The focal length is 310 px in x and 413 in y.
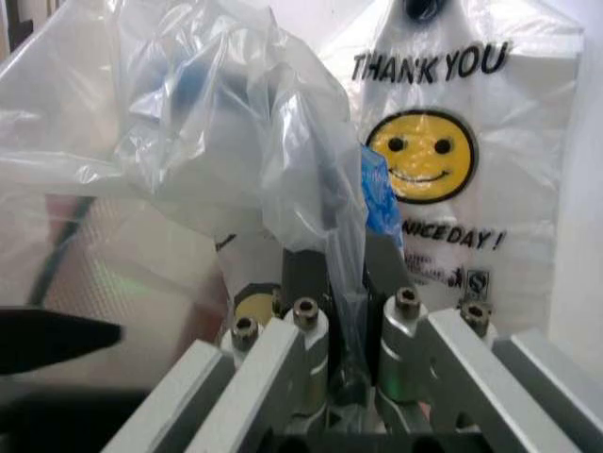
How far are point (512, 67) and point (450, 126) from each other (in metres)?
0.071

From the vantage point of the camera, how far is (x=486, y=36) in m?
0.326

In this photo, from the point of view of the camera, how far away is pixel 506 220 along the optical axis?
0.340m

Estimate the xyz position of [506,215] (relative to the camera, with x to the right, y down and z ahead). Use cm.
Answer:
(23.2, -1.0, 34.0)

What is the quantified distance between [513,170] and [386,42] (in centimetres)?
18.2

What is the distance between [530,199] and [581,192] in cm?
4.8

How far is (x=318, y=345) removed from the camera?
0.089 metres

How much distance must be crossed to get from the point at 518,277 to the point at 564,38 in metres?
0.189

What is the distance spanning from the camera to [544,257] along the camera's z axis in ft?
1.098

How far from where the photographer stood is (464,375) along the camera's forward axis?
0.221 ft

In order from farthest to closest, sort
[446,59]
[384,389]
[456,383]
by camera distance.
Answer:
[446,59]
[384,389]
[456,383]

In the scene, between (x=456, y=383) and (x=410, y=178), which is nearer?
(x=456, y=383)

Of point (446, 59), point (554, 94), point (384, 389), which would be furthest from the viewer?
point (446, 59)

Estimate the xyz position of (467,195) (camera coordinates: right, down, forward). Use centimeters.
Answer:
(19.6, -2.8, 35.3)

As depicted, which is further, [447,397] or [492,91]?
[492,91]

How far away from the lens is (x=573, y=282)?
333mm

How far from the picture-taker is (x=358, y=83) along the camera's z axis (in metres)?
0.386

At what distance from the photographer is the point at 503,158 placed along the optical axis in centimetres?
33.4

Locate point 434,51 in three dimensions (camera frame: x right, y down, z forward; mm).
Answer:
(162, -157, 362)

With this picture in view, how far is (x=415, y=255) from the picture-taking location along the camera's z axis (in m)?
0.392

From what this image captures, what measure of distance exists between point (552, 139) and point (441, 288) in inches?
6.53

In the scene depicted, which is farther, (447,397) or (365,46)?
(365,46)

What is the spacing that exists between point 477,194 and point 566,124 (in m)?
0.096
